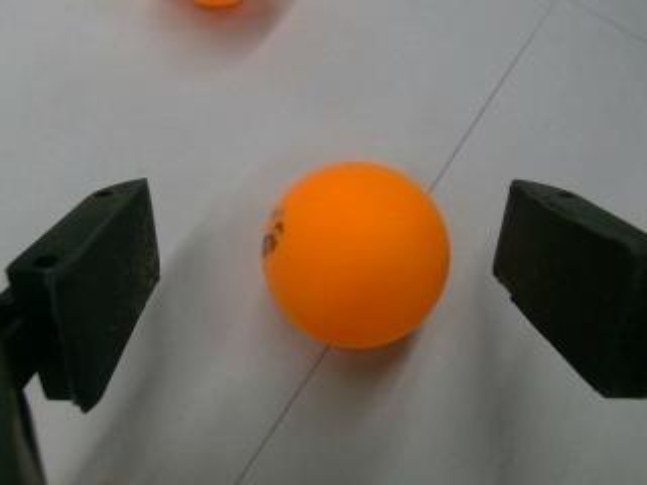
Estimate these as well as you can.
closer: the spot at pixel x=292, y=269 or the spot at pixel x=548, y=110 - The spot at pixel x=292, y=269
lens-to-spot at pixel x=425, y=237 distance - 3.3 in
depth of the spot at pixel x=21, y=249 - 4.2 in
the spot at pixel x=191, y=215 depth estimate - 4.5 in
